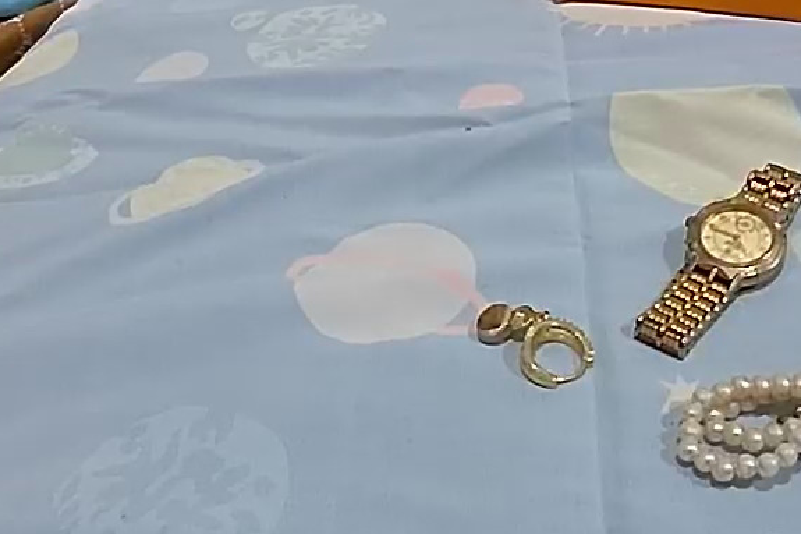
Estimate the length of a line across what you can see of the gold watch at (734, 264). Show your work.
Actual size ≈ 2.0 cm
Edges: (686, 240), (767, 281)
Size in the image = √((767 − 686)² + (281 − 240)²) = 91 px
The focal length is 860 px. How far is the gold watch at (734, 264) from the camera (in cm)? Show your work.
Depth = focal length × actual size ÷ size in the image = 860 × 2.0 ÷ 91 = 18.9 cm
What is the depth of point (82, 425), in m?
0.178
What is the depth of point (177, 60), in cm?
30.3
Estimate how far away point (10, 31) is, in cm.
51.8
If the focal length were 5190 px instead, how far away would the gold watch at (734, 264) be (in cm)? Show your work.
Depth = focal length × actual size ÷ size in the image = 5190 × 2.0 ÷ 91 = 114.1 cm
